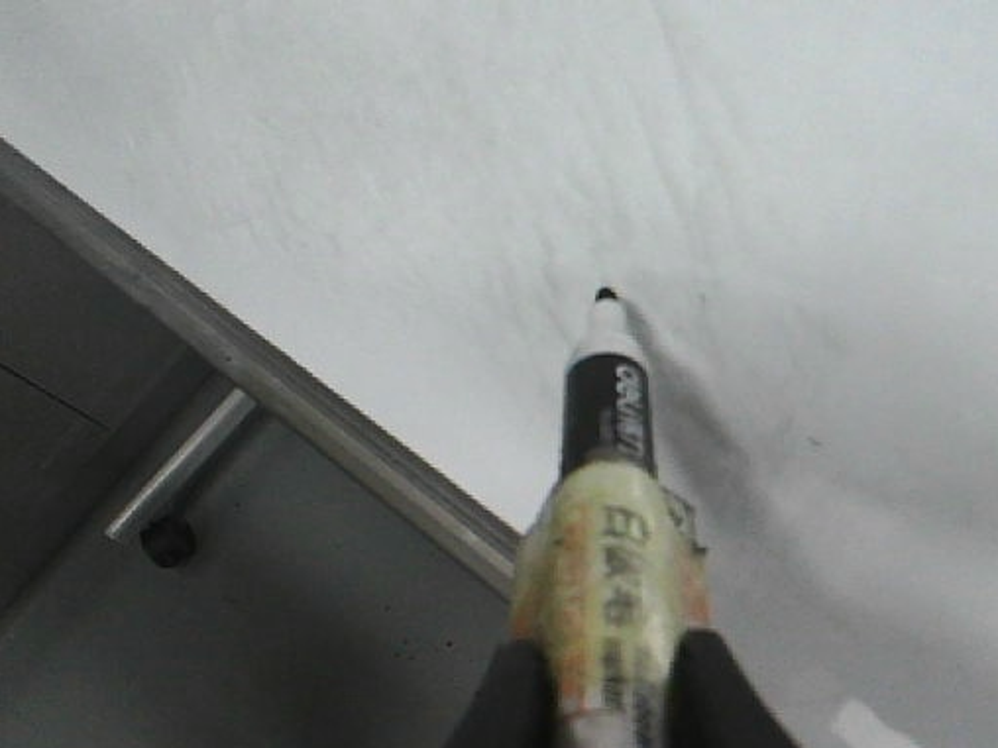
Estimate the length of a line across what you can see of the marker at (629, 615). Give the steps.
Physical size ≈ 2.5 cm
Endpoints: (511, 615), (706, 615)
Size in the image = 706 - 511 = 195 px
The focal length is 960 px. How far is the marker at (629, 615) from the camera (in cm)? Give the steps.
Distance = focal length · physical size / size in the image = 960 · 2.5 / 195 = 12.3 cm
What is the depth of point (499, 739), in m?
0.09
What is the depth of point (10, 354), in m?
1.10
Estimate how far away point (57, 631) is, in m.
1.30
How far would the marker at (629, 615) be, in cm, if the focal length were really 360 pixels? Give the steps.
Distance = focal length · physical size / size in the image = 360 · 2.5 / 195 = 4.6 cm
